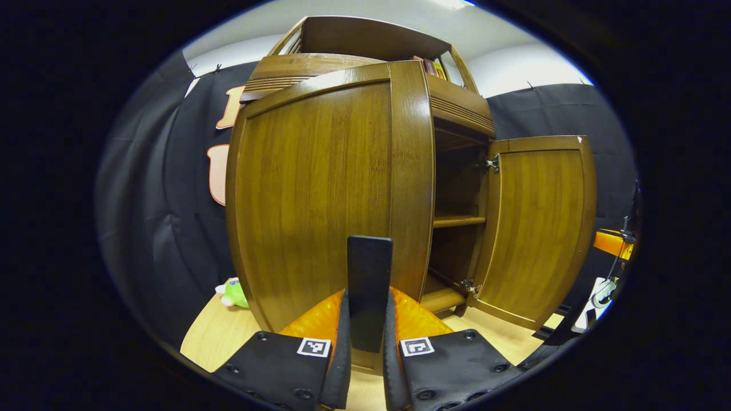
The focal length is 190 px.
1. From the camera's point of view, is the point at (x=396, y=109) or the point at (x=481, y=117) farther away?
I think the point at (x=481, y=117).
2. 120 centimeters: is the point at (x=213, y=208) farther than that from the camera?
no
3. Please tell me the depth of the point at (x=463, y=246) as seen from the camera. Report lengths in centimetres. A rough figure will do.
I'd estimate 47 centimeters.
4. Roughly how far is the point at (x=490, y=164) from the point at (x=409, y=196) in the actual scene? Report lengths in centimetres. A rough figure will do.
I get 37 centimeters.
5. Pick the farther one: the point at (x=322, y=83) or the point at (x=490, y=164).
The point at (x=490, y=164), by depth.
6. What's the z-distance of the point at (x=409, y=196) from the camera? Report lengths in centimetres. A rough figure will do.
It's roughly 15 centimeters from the lens.
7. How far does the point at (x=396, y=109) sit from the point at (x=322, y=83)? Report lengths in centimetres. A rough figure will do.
10 centimeters or so.
